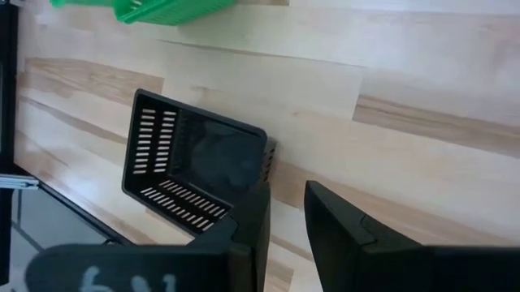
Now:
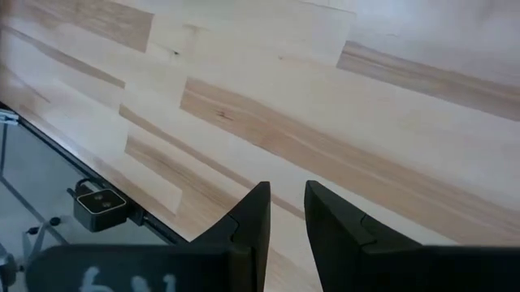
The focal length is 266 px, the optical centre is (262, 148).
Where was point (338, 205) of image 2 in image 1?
on the gripper
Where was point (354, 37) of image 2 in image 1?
[367, 91]
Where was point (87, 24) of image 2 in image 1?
[100, 91]
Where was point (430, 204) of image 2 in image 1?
hidden
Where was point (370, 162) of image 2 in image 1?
[400, 213]
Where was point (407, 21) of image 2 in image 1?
[418, 72]
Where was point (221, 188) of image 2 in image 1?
hidden
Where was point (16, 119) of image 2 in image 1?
[37, 184]
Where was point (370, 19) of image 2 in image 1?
[380, 72]
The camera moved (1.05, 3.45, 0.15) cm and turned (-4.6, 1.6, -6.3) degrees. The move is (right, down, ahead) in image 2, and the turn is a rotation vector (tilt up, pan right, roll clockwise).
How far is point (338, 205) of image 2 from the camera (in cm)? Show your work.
In image 1: it moves with the camera, so can't triangulate
Depth by eye ≈ 8.2 cm
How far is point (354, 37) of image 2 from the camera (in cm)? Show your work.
In image 1: (367, 91)
Lens distortion: small
Without the rotation = (367, 91) rotated by (4.6, -1.6, 6.3) degrees = (367, 81)
Disparity in y = 81 − 37 = 44 px
Pixels from centre = 81 − 148 = -67 px
Depth = (focal length × move down − pixels from centre × move ahead) / disparity = (266 × 3.45 − (-67) × 0.15) / 44 = (917.7 − (-10.05)) / 44 = 927.75 / 44 = 21.1 cm
